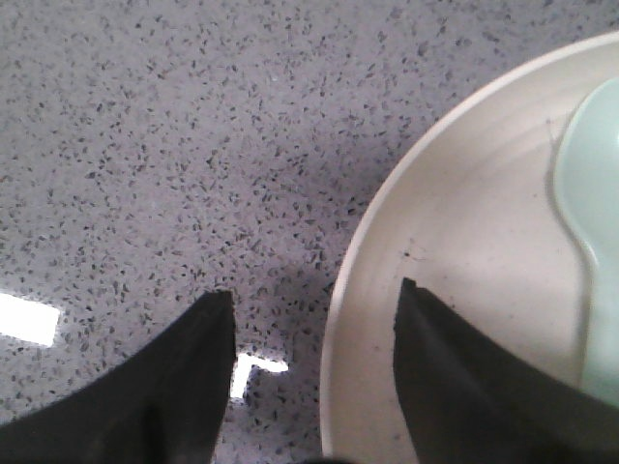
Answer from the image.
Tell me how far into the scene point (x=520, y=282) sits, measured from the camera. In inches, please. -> I'd say 6 inches.
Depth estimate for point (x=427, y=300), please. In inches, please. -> The camera is 4 inches from point (x=427, y=300).
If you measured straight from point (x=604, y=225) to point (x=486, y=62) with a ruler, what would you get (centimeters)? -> Around 7 centimeters, point to point.
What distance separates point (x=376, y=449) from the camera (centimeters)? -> Approximately 14 centimeters.
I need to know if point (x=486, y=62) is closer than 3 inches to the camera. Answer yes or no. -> no
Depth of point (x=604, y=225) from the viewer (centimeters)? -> Roughly 15 centimeters from the viewpoint.
